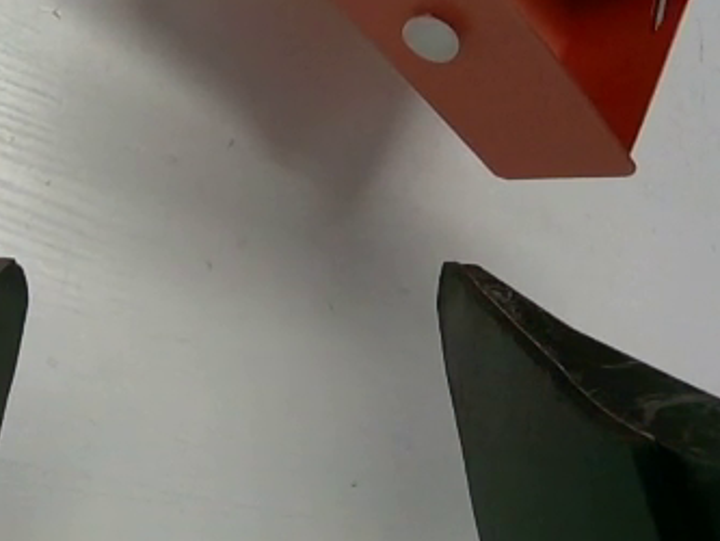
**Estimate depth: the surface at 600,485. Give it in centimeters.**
8 cm

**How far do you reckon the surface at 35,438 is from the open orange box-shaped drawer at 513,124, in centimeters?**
22 cm

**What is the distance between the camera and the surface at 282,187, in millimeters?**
393 mm

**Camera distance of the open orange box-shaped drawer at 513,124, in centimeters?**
33 cm

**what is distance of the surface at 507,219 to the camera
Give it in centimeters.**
50 cm

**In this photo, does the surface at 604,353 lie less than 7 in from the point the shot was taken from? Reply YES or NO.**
YES

